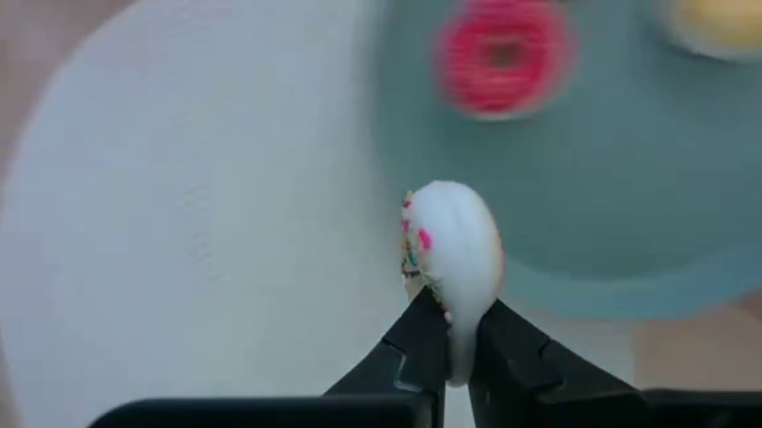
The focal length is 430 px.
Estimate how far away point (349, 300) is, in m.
0.212
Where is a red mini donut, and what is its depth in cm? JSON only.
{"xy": [505, 57], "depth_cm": 16.8}
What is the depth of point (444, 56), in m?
0.174
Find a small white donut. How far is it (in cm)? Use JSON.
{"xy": [452, 255], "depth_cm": 9.3}
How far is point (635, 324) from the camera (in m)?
0.180
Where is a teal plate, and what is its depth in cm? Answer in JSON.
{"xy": [621, 198], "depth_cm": 17.6}
